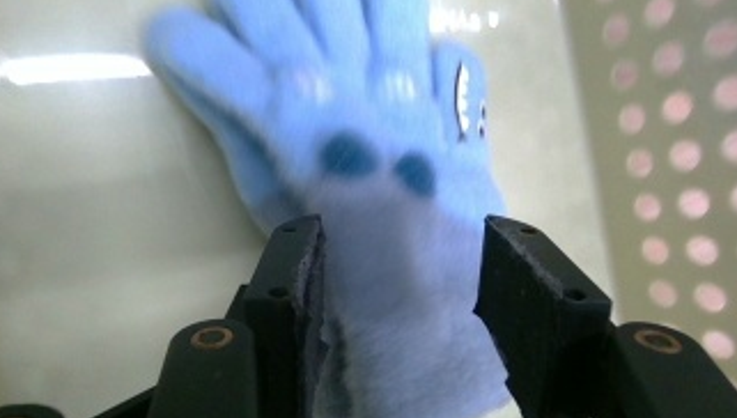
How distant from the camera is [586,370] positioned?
0.072m

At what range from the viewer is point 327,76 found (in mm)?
117

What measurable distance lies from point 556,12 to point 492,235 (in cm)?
12.9

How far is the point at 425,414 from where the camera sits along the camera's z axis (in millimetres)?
95

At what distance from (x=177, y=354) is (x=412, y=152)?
73mm

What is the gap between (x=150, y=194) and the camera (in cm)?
13.5

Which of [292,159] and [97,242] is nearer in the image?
[292,159]

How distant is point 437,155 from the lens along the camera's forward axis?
12.4cm

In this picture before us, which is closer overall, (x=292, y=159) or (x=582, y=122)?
(x=292, y=159)

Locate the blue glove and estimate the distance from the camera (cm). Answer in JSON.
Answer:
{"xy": [368, 180], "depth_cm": 10.6}

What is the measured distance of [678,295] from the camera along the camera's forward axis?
0.164 m

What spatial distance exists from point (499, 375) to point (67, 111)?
12.4 centimetres

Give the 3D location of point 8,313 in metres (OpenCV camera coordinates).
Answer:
(-0.090, 0.026, 0.121)

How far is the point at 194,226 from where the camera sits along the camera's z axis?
13.9 centimetres

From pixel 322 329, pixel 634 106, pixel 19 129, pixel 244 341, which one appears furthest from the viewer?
pixel 634 106

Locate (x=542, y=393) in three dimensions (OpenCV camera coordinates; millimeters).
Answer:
(26, 28, 74)

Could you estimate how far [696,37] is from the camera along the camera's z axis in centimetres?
14.6

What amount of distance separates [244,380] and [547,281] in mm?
46
